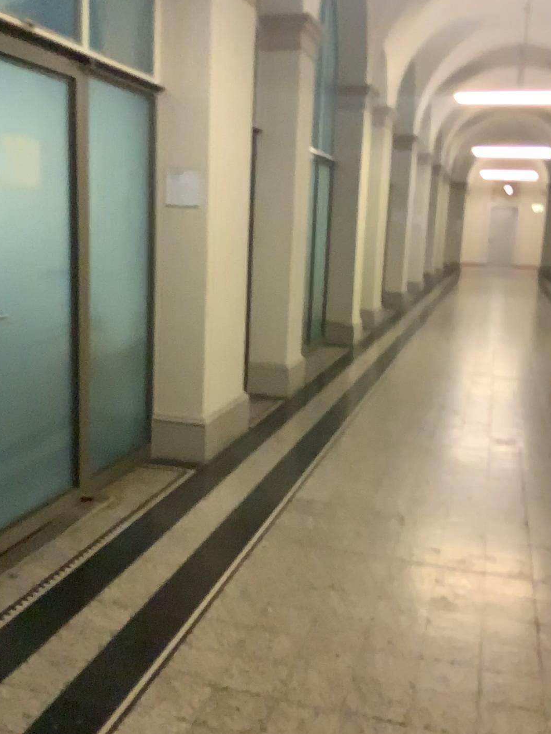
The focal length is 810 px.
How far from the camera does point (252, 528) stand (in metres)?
3.97

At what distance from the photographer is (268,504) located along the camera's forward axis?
14.1 ft

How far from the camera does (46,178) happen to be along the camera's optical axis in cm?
371

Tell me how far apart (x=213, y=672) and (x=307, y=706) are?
1.14 ft

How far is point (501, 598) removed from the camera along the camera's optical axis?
3326 mm

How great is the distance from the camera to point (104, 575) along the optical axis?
11.1ft

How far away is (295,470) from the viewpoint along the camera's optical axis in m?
4.86

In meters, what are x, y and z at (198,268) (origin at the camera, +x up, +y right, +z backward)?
(0.59, -0.46, -4.83)

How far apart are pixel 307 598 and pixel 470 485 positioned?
1811mm

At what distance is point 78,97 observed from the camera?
3.78 meters

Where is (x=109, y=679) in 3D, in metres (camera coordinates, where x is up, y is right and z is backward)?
(-1.00, -0.53, -2.60)

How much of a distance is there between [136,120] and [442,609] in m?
2.99

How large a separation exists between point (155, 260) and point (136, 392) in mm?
785

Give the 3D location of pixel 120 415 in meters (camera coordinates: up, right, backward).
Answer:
(-0.27, -0.88, -4.59)

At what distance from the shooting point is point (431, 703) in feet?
8.40

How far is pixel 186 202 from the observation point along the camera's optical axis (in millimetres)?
4770

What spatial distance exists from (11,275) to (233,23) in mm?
2270
